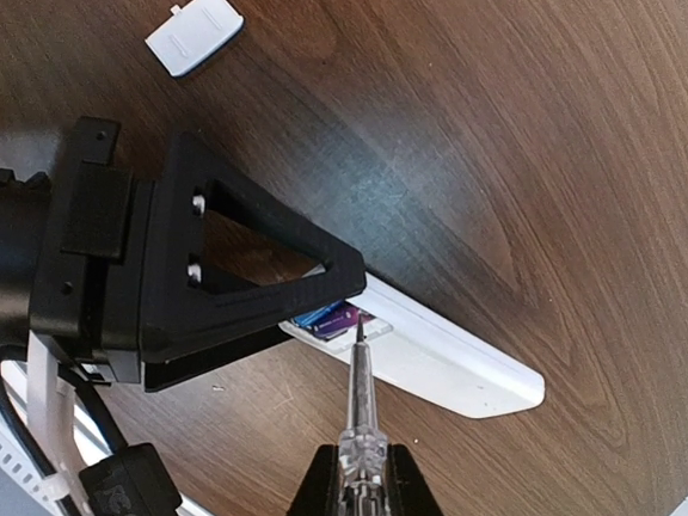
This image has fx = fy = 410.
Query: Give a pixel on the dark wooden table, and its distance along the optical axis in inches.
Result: (532,117), 8.7 in
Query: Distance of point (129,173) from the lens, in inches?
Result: 3.8
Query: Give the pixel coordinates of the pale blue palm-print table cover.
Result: Not visible
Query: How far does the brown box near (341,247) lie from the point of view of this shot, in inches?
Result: Brown box not found
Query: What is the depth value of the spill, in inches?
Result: No spill visible
